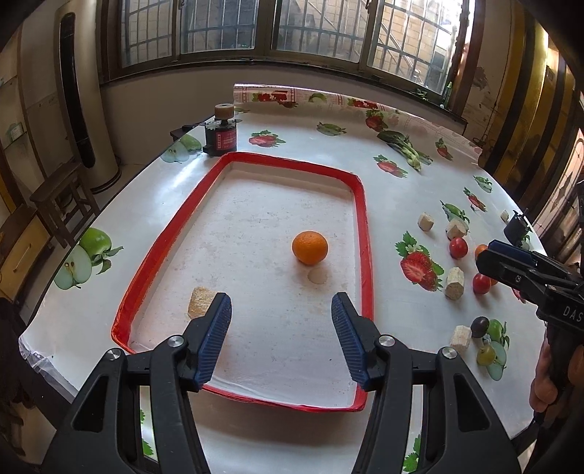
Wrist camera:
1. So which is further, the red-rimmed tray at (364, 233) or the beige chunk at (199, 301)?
red-rimmed tray
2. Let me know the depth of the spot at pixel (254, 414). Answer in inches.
5.2
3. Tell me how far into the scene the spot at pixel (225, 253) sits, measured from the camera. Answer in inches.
9.1
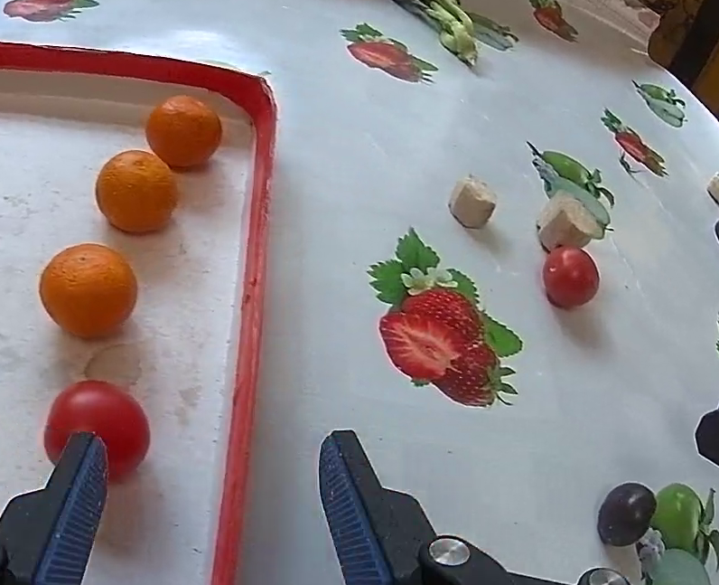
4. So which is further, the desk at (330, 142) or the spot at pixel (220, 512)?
desk at (330, 142)
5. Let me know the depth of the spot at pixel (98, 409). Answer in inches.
5.7
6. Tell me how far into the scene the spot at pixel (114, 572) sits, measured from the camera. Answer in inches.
5.6
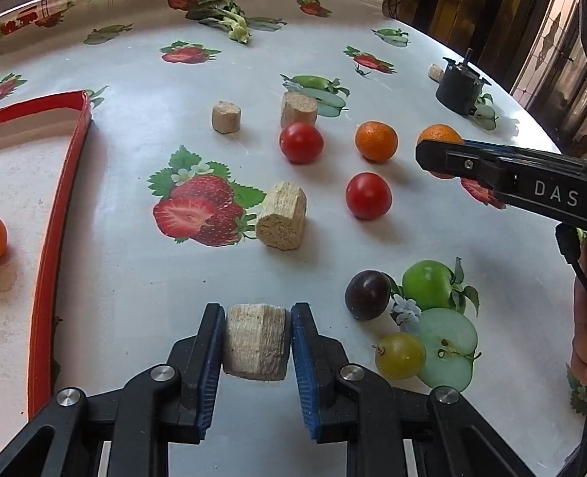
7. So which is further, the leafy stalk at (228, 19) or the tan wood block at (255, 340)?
leafy stalk
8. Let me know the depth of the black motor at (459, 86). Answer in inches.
13.7
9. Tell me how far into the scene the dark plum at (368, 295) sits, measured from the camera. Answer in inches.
6.4
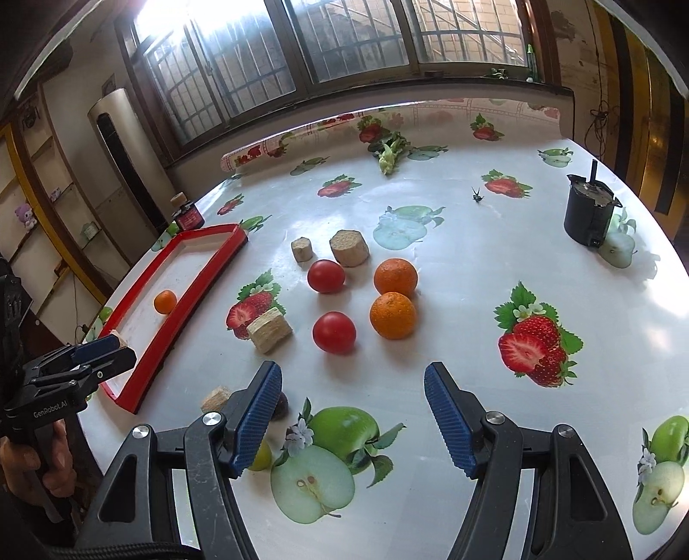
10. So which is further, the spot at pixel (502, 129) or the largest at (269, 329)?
spot at pixel (502, 129)
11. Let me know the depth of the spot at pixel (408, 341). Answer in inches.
7.7
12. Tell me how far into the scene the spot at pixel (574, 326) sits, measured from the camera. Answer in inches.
6.2
